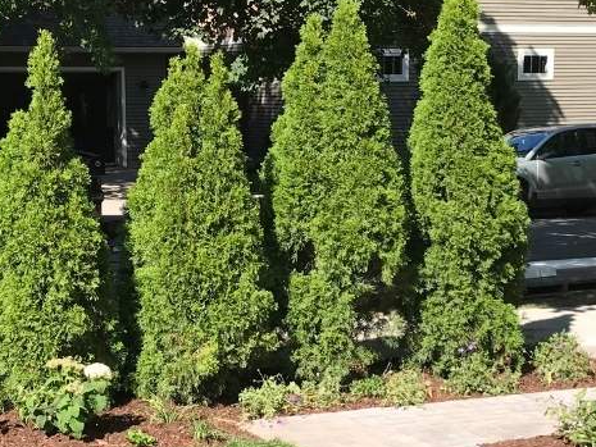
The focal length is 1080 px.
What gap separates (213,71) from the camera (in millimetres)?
7446

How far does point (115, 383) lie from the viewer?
23.9ft

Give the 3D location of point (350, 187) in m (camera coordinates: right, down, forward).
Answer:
(0.36, -0.25, 7.62)

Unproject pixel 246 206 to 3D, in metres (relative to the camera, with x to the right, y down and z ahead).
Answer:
(-0.35, -0.11, 7.38)

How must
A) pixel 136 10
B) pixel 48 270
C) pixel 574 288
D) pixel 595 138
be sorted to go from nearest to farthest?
1. pixel 48 270
2. pixel 574 288
3. pixel 136 10
4. pixel 595 138

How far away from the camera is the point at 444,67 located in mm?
8075

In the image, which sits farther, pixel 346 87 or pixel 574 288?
pixel 574 288

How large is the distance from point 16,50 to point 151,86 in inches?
143

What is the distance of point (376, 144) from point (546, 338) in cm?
276

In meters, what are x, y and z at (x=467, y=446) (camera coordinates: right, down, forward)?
(1.02, 1.35, 6.62)

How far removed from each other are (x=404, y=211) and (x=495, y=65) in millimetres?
19893

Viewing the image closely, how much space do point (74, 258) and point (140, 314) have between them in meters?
0.68

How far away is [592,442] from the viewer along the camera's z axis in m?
6.25

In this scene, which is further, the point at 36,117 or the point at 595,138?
the point at 595,138

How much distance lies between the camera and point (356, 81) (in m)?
7.72

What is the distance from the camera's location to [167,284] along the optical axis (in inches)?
283

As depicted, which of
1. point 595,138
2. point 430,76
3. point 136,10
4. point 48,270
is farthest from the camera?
point 595,138

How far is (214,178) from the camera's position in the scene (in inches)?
288

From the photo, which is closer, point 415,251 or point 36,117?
point 36,117

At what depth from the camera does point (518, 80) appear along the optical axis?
30.9 m

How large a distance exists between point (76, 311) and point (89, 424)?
0.72 metres

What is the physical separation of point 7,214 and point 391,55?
21192 millimetres

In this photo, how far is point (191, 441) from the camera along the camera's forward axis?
21.6ft
